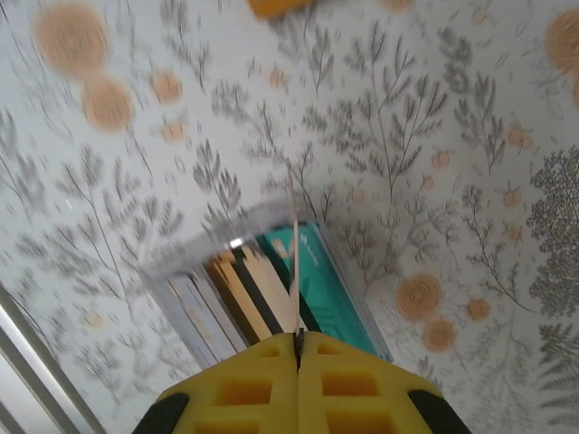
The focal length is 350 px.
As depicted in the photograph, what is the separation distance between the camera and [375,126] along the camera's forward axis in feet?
0.805

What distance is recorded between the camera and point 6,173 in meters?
0.215

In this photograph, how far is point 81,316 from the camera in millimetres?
238

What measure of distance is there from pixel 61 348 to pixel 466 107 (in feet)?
1.086

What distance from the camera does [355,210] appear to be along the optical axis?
25.5 centimetres

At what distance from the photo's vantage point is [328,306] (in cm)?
19.5

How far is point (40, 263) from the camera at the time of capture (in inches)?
8.97

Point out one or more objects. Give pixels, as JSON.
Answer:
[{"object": "tray", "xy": [181, 262]}, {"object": "thin credit card", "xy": [291, 254]}]

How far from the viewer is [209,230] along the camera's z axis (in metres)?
0.241

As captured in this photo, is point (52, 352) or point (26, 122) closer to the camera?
point (26, 122)

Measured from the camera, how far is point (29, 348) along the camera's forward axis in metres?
0.233

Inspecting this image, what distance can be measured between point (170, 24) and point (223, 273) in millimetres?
154

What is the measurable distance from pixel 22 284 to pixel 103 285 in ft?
0.164

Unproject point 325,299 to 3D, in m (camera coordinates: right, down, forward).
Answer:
(0.018, 0.045, 0.194)

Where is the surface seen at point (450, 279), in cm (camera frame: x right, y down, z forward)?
(12.5, 5.0, 27.8)

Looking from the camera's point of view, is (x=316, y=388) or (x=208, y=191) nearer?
(x=316, y=388)

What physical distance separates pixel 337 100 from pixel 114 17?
0.478 feet

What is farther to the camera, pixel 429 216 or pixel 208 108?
pixel 429 216
